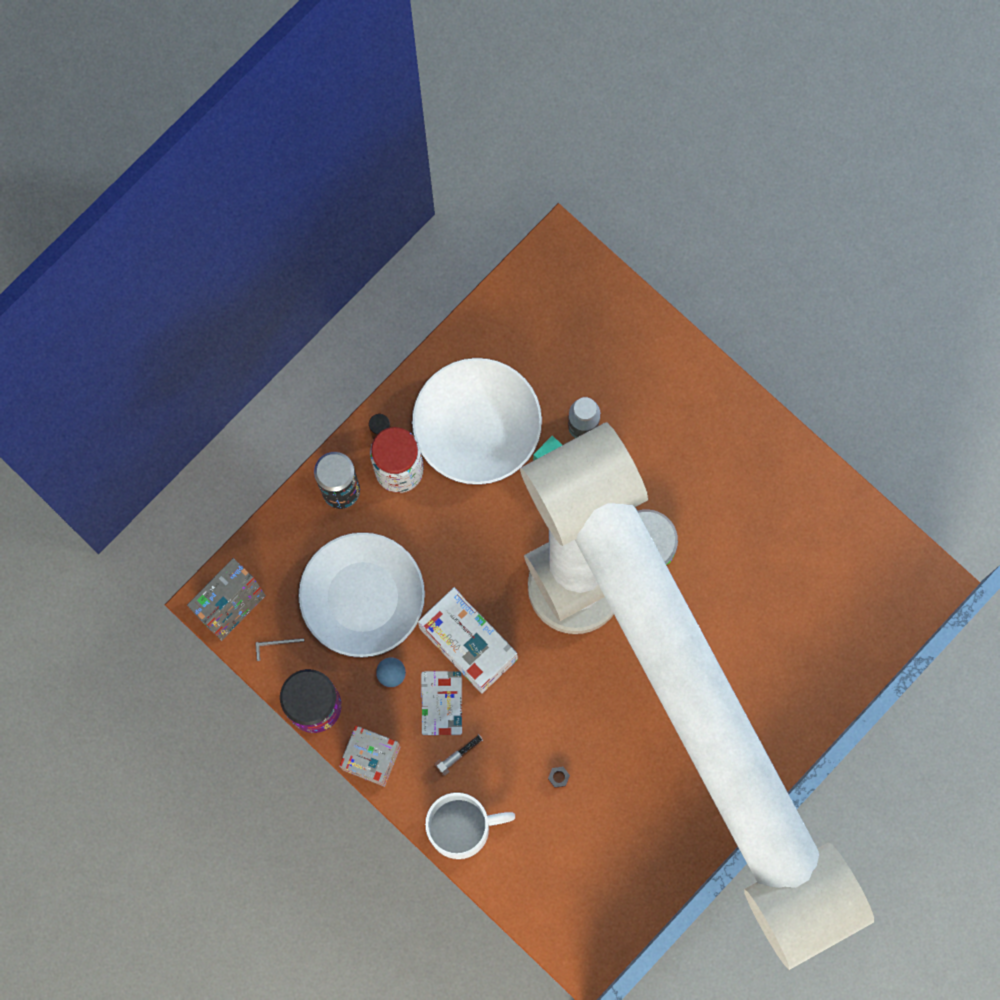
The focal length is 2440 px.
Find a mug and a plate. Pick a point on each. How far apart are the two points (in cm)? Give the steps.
Mug: pixel (460, 825), depth ≈ 326.3 cm
Plate: pixel (361, 594), depth ≈ 332.4 cm
Gap across the image ≈ 33.6 cm
Depth gap = 332.4 − 326.3 = 6.1 cm
Distance = √(gap across the image² + depth gap²) = √(33.6² + 6.1²) = 34.1 cm
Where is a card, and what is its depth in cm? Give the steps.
Position in the image: (441, 703)
Opposite edges: (442, 672), (442, 734)
Apparent size = 734 − 672 = 62 px
Real size ≈ 8.4 cm
Depth = focal length × real size ÷ apparent size = 2440 × 8.4 ÷ 62 = 330.6 cm
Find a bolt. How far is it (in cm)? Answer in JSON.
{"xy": [456, 756], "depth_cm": 327.0}
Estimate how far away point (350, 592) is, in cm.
332.5
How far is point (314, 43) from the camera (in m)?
3.069
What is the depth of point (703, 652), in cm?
264.3
